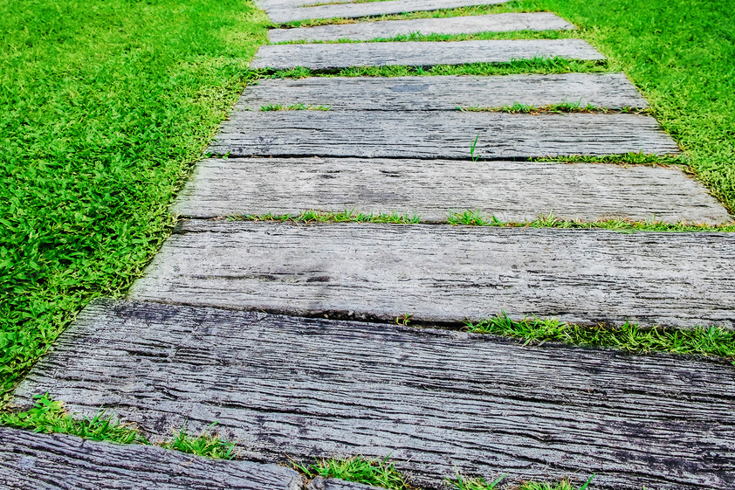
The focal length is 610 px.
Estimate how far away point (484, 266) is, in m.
0.921
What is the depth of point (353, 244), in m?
0.983
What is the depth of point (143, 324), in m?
0.844
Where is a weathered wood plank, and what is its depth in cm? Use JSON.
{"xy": [448, 189], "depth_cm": 111.5}
